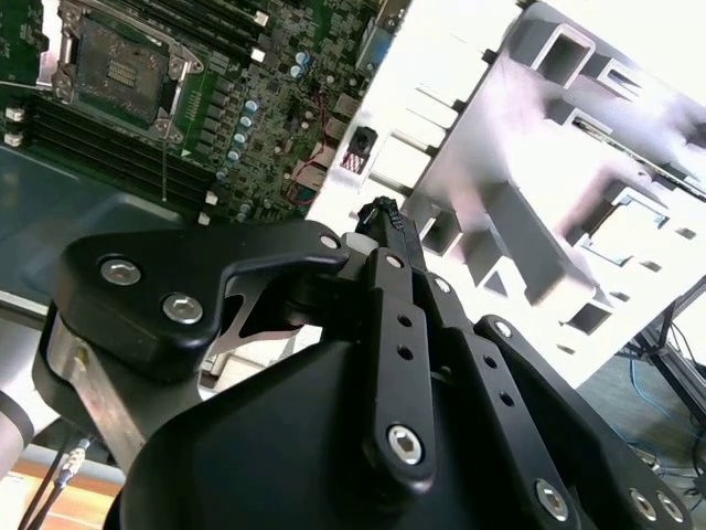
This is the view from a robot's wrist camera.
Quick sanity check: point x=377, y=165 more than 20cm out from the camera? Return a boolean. True
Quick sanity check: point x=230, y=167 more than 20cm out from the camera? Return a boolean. True
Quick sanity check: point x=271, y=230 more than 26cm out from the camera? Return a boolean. False
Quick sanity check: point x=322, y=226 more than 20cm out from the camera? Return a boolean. False
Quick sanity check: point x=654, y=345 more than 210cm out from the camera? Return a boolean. False
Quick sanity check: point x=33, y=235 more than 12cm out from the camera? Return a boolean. True
